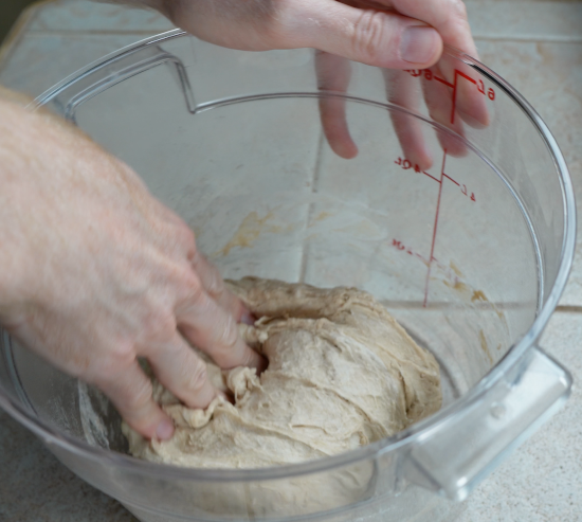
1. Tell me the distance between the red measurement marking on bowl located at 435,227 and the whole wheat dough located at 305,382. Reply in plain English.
The real-world distance between the red measurement marking on bowl located at 435,227 and the whole wheat dough located at 305,382 is approximately 15.7 cm.
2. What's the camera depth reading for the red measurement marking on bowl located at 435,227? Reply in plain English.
Along the camera's viewing axis, the red measurement marking on bowl located at 435,227 is 64.6 cm out.
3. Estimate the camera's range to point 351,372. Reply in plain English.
Point 351,372 lies at roughly 57.1 cm from the camera.
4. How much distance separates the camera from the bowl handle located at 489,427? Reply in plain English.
The range from the camera to the bowl handle located at 489,427 is 43.5 cm.
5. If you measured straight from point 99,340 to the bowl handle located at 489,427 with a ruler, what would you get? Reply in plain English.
The distance from point 99,340 to the bowl handle located at 489,427 is 19.1 cm.
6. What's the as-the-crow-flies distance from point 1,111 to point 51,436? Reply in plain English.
The 3D distance between point 1,111 and point 51,436 comes to 15.4 cm.
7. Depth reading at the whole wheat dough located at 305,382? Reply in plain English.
The whole wheat dough located at 305,382 has a depth from the camera of 56.0 cm.
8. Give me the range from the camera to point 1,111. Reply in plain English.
The scene depth at point 1,111 is 44.3 cm.
